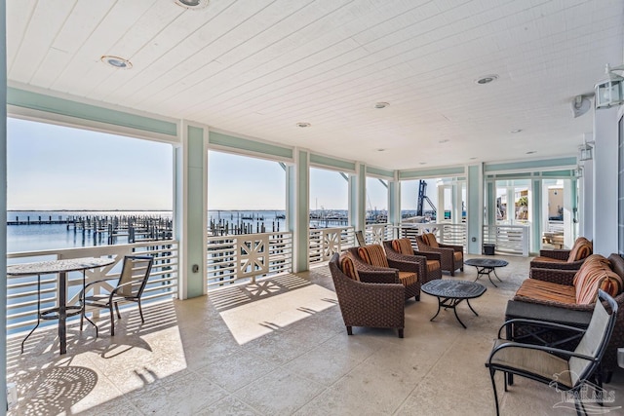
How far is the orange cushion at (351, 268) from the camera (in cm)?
356.8
